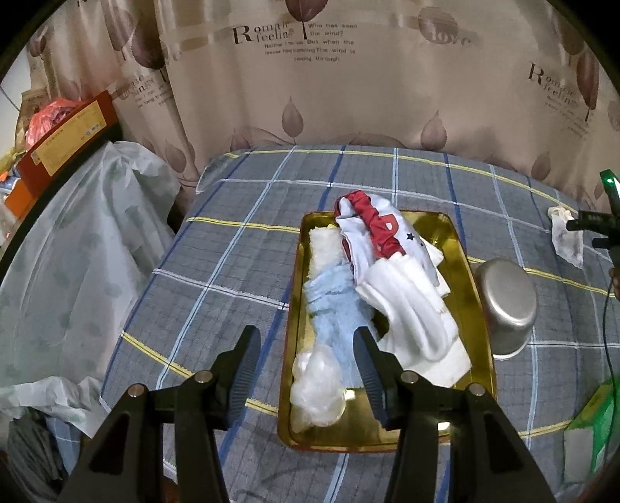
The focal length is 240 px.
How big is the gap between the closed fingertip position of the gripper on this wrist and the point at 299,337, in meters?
0.093

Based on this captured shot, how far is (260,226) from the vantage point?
33.0cm

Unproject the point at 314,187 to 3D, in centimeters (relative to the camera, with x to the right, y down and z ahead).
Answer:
(1.3, -12.6, 36.5)

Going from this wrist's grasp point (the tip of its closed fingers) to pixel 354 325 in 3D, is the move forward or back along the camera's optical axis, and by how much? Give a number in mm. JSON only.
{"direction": "forward", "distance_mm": 56}

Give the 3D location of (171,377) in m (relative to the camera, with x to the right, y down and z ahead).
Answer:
(-0.149, 0.123, 0.212)

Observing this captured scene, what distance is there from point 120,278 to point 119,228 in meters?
0.145

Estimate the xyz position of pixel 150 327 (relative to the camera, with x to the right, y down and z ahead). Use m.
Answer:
(-0.199, 0.078, 0.252)

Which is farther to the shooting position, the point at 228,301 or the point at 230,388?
the point at 228,301

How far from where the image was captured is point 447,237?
23.8 cm

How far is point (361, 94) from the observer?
13.23 inches

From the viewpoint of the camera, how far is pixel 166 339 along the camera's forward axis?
0.240 m

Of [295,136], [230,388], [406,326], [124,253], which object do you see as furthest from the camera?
[124,253]

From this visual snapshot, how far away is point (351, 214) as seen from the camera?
0.221 metres

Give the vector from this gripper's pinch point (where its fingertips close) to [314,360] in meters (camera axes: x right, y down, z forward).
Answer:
(0.006, 0.033, 0.032)

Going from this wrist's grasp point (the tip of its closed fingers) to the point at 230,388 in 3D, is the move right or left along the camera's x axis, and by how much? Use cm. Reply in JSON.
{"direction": "left", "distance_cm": 2.6}

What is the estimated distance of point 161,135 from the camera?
379 millimetres

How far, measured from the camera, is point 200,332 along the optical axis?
0.243 metres

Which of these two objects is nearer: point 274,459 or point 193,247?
point 274,459

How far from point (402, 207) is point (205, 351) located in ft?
1.039

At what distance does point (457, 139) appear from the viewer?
341 millimetres

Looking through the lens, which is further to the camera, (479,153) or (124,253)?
(124,253)

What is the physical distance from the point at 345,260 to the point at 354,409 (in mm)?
136

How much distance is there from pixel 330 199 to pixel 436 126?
265 millimetres

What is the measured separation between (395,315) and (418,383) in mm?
75

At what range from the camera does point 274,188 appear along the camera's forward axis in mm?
379

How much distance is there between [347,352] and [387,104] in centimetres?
41.2

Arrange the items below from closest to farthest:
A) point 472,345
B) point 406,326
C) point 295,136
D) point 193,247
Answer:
1. point 406,326
2. point 472,345
3. point 193,247
4. point 295,136
